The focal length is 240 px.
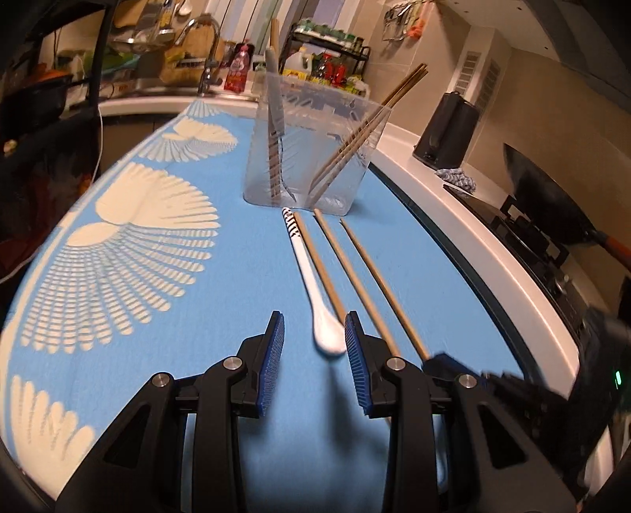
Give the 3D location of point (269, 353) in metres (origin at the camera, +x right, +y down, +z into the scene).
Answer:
(-0.018, 0.037, 0.086)

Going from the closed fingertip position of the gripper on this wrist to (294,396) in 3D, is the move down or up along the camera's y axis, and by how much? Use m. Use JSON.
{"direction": "down", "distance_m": 0.050}

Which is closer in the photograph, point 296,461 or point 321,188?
point 296,461

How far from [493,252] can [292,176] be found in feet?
0.928

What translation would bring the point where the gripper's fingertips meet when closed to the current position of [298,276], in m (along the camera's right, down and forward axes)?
(-0.015, -0.018, 0.080)

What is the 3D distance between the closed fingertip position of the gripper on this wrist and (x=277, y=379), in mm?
47

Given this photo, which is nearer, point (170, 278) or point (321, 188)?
point (170, 278)

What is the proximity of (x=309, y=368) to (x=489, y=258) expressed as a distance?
27.7 centimetres

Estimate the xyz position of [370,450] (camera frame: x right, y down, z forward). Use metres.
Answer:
(0.033, 0.117, 0.109)

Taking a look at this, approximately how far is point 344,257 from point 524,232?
49.2 centimetres

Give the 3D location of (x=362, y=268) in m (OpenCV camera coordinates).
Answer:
(0.047, 0.012, 0.244)

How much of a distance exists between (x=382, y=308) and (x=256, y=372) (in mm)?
156

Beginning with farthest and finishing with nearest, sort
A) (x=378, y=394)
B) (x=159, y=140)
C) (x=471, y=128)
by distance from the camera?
1. (x=471, y=128)
2. (x=159, y=140)
3. (x=378, y=394)

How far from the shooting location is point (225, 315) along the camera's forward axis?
0.159 meters

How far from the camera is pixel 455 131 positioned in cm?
52.5

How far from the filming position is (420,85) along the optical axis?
72.0 cm

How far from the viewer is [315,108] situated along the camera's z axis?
22.1 cm

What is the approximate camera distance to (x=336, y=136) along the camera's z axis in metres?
0.249

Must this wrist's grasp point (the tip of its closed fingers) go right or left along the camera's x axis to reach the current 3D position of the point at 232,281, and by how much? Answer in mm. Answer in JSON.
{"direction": "left", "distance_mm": 65}

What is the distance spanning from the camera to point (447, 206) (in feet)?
1.129

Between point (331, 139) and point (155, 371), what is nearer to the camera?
point (155, 371)

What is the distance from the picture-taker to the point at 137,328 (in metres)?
0.125

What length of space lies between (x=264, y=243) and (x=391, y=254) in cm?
15.0

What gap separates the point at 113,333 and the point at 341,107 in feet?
0.944

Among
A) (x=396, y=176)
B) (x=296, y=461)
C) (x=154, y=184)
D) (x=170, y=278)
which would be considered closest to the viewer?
(x=296, y=461)

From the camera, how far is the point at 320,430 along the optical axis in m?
0.115

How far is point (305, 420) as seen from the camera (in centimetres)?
11.8
